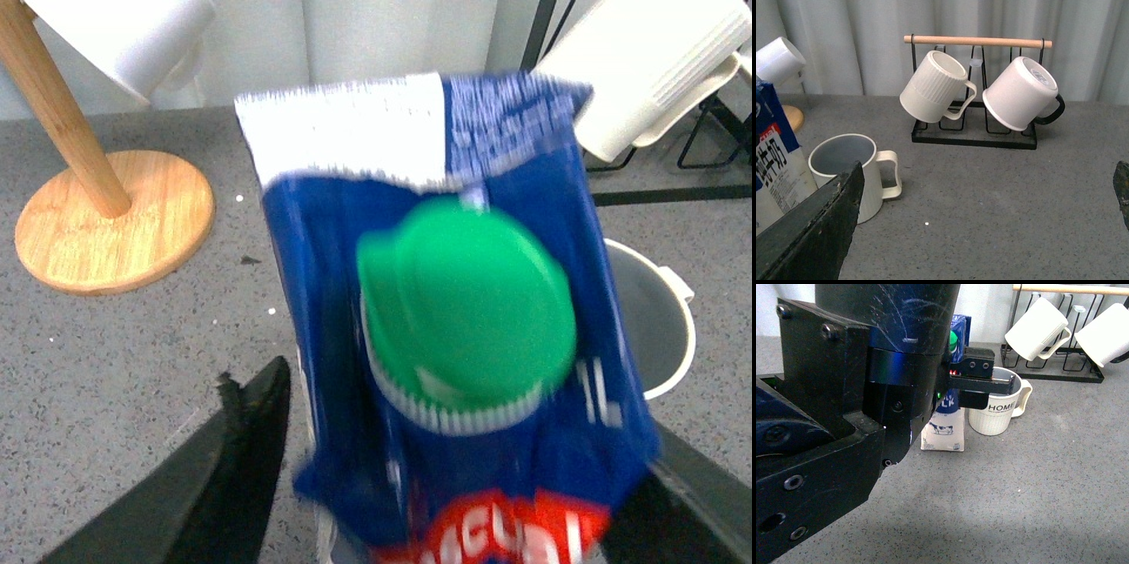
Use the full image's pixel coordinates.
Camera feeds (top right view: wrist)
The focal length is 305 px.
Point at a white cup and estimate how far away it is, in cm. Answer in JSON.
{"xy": [777, 61], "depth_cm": 52.5}
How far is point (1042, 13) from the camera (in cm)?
60.2
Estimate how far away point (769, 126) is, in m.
0.320
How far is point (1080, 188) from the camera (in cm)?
46.1
